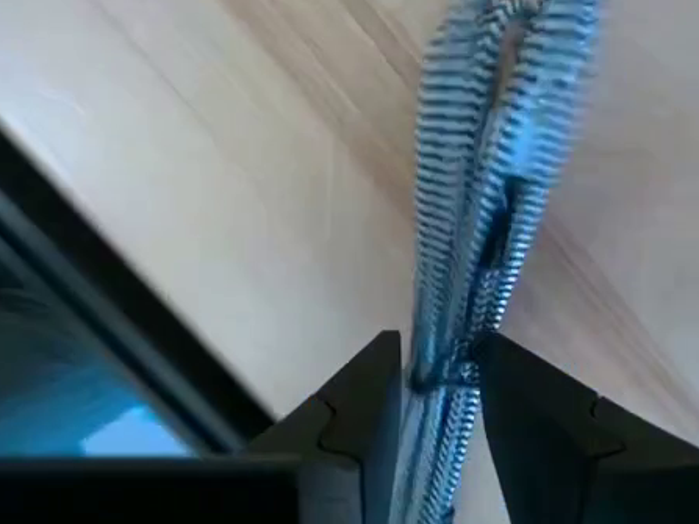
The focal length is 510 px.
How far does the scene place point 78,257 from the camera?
14.1 centimetres

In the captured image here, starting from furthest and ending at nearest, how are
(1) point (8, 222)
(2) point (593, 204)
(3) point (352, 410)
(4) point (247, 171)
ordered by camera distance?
(1) point (8, 222) > (4) point (247, 171) > (2) point (593, 204) > (3) point (352, 410)

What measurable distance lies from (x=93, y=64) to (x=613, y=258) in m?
0.123

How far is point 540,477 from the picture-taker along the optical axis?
0.072 meters

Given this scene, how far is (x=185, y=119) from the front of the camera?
11.9 cm

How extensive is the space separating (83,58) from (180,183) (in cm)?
3.5

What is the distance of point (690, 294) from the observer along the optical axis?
3.77 inches

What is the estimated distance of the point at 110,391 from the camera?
0.148 metres

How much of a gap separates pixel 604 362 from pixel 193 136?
105 millimetres

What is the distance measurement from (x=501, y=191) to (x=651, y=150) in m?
0.030

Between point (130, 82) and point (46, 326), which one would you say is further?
point (46, 326)

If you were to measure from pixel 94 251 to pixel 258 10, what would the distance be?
78 mm

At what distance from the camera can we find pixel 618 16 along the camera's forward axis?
0.277 ft

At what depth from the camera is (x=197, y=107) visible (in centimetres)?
11.7

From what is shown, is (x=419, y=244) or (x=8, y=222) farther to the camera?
(x=8, y=222)

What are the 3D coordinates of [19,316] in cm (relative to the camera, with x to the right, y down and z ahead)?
(-8.9, 1.5, 14.6)

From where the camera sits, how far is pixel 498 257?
0.093m

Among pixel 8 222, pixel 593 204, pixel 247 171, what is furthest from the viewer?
pixel 8 222

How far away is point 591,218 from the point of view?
97 mm

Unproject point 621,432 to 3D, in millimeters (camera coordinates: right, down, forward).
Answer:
(35, 22, 62)

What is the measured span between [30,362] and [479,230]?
13.2cm

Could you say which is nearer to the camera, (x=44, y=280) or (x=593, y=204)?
(x=593, y=204)

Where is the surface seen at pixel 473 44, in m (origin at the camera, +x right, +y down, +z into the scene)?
(0.021, -0.037, 0.085)
